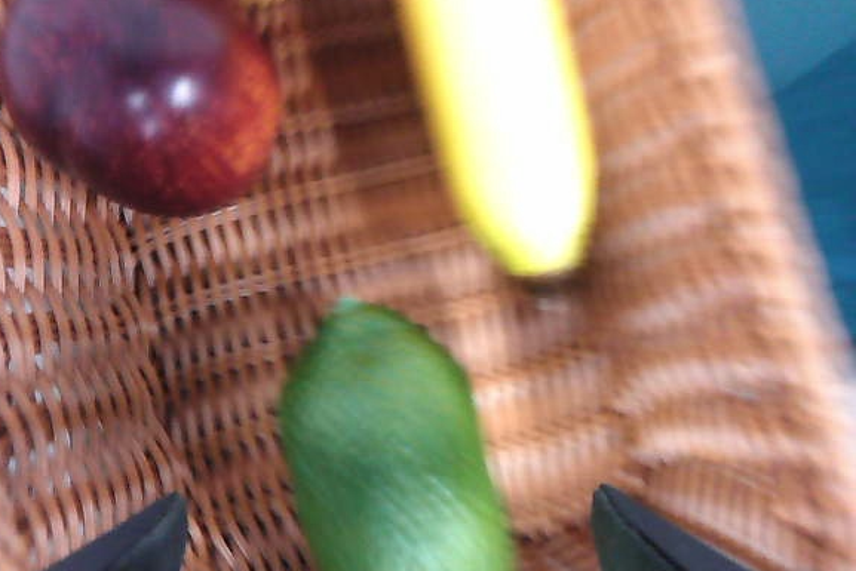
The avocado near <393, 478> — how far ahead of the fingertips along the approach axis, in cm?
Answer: 2.2 cm.
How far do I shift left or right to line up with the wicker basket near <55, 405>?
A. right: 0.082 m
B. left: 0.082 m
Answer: B
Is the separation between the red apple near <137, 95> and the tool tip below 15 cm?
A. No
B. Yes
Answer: B
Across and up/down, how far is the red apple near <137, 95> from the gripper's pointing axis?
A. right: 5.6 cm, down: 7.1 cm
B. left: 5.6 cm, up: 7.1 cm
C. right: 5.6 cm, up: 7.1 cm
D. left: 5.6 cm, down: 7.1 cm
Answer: B
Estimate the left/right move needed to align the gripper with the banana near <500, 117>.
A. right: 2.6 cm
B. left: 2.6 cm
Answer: A
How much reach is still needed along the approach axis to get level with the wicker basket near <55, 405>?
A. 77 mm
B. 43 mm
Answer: B
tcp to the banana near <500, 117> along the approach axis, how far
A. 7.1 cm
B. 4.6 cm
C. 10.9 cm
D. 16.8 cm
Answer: A
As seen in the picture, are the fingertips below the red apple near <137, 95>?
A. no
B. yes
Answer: B
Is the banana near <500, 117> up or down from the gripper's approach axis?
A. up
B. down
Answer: A
